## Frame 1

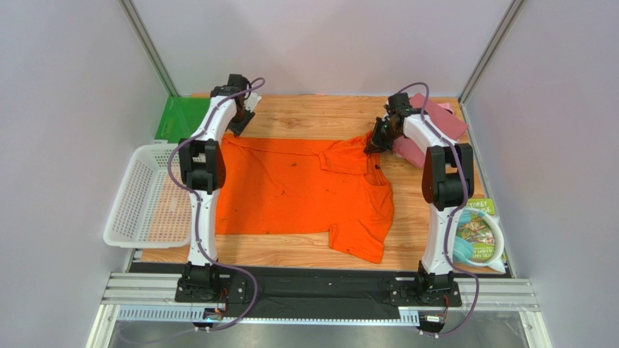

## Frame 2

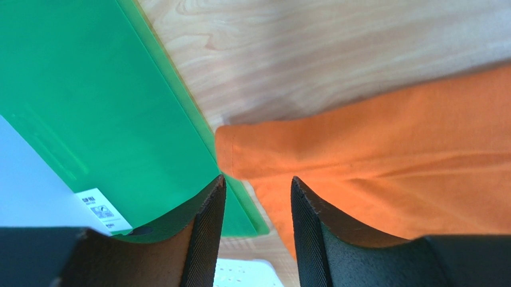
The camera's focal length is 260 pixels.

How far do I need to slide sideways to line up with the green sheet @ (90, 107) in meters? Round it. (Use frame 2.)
The left/right gap between the gripper fingers and the green sheet @ (90, 107) measures 0.16 m to the left.

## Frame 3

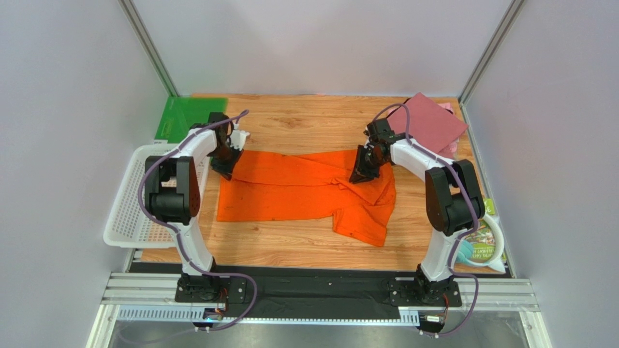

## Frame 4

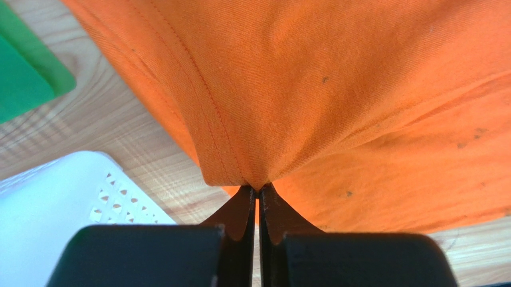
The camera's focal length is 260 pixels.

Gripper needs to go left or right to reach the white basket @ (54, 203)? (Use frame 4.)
Aligning the TCP with the white basket @ (54, 203) requires a shift to the left.

